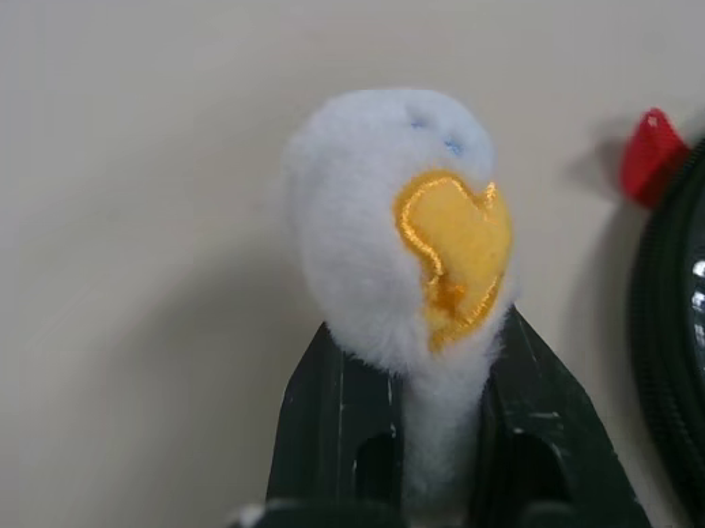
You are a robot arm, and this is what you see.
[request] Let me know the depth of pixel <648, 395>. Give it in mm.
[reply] 125 millimetres
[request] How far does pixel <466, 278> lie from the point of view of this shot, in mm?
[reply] 69 millimetres
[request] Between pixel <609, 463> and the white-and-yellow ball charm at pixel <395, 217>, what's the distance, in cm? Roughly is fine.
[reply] 4 centimetres
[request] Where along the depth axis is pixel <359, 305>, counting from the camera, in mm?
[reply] 68 millimetres
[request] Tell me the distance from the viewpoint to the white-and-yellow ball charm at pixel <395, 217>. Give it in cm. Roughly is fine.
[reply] 7 centimetres
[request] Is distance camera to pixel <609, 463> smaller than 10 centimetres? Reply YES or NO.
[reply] YES
